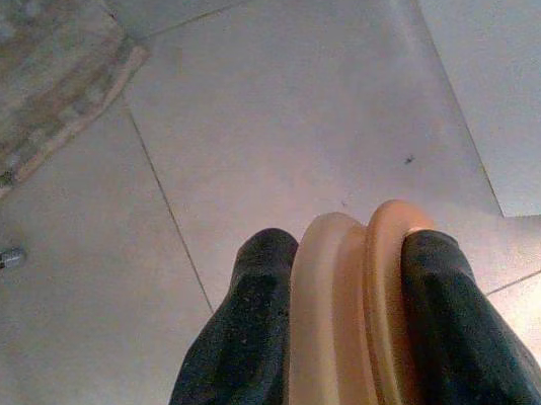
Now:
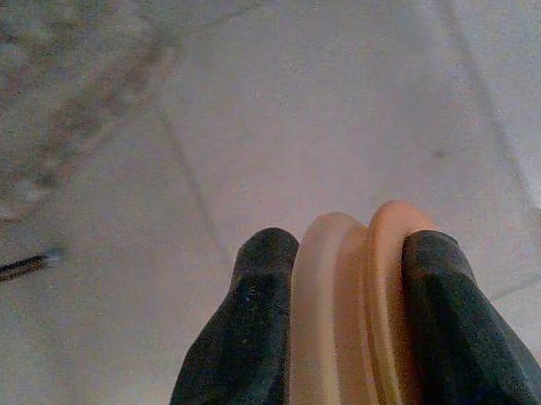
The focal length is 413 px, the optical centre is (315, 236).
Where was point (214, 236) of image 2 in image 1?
[181, 239]
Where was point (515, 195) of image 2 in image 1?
[484, 203]
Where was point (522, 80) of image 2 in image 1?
[490, 88]
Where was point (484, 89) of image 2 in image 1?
[455, 96]
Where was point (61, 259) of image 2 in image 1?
[20, 260]
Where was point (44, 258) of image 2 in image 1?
[2, 258]
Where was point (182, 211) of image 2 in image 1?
[149, 212]
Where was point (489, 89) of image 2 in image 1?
[460, 97]
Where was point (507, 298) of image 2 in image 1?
hidden
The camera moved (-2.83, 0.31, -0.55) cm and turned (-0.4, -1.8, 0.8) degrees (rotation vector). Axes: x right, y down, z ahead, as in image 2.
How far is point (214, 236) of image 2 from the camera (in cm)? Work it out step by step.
Match in image 1: (181, 239)
Lens distortion: small
Without the rotation = (181, 239) rotated by (0.4, 1.8, -0.8) degrees = (195, 238)
Parallax in x = 195 - 214 = -19 px
Pixels from centre = 195 - 315 = -120 px
Depth = (focal length · move right - pixels from centre · move ahead) / parallax = (413 · (-2.83) - (-120) · (-0.55)) / (-19) = (-1168.79 - 66) / (-19) = -1234.79 / (-19) = 65.0 cm
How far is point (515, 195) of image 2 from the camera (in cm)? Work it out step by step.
Match in image 1: (484, 203)
Lens distortion: small
Without the rotation = (484, 203) rotated by (0.4, 1.8, -0.8) degrees = (499, 197)
Parallax in x = 499 - 515 = -16 px
Pixels from centre = 499 - 315 = 184 px
Depth = (focal length · move right - pixels from centre · move ahead) / parallax = (413 · (-2.83) - 184 · (-0.55)) / (-16) = (-1168.79 - (-101.2)) / (-16) = -1067.59 / (-16) = 66.7 cm
